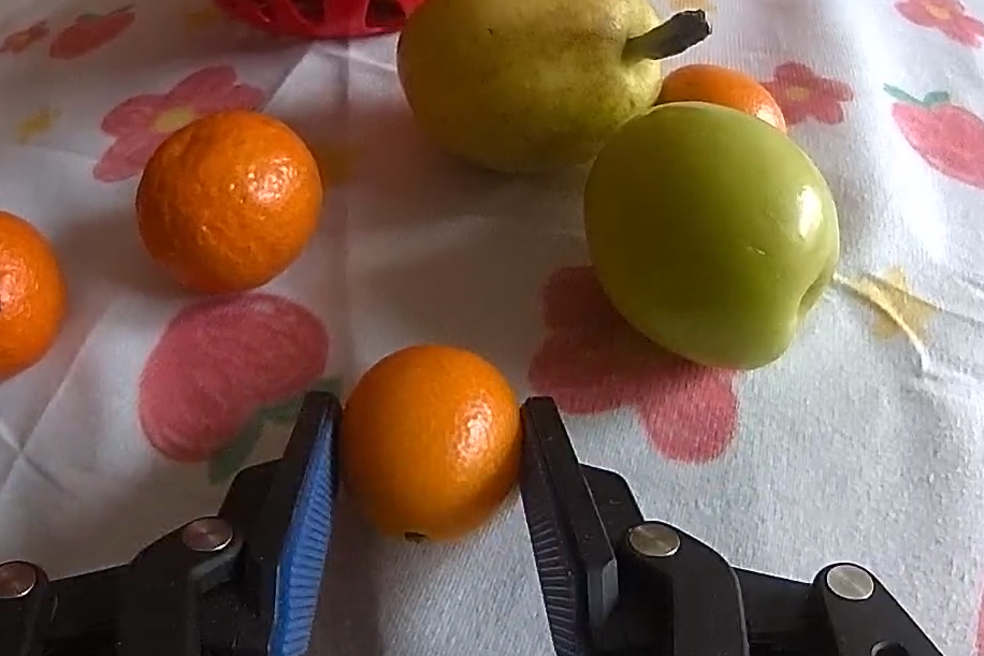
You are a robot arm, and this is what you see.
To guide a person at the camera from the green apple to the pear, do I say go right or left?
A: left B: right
A
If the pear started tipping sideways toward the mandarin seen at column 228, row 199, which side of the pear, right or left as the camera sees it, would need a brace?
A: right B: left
B
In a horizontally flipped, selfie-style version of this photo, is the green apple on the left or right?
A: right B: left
B
